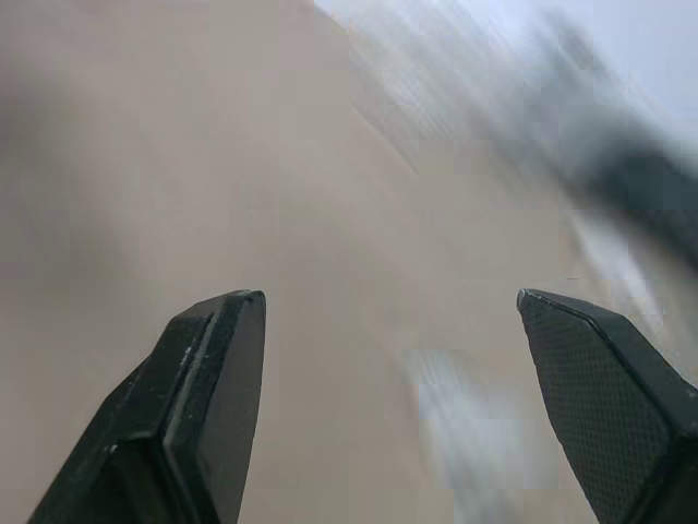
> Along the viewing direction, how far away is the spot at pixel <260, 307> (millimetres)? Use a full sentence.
Along the camera's viewing axis, the spot at pixel <260, 307> is 94 mm out.
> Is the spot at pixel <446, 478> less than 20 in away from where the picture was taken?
yes
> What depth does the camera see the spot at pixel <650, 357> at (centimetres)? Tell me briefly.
The spot at pixel <650, 357> sits 6.6 cm from the camera.
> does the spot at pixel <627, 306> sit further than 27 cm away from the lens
yes
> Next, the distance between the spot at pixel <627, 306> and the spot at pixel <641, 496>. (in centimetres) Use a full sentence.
Measured point to point, the spot at pixel <627, 306> and the spot at pixel <641, 496> are 43.3 cm apart.
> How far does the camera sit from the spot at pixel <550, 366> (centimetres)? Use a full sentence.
From the lens, the spot at pixel <550, 366> is about 8.9 cm away.
